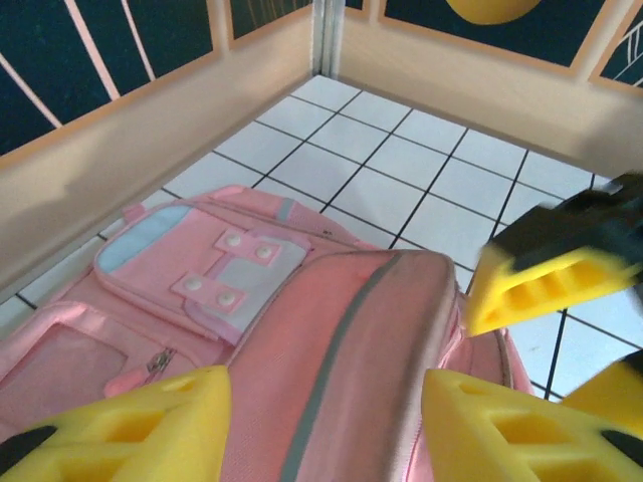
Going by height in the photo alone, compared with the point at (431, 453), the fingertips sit higher.
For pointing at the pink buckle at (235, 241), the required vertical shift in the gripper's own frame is down.
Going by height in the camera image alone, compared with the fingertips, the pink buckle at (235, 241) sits higher.
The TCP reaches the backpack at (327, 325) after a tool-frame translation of 3 mm right, 120 mm down and 176 mm forward.
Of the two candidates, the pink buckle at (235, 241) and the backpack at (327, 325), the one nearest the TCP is the backpack.
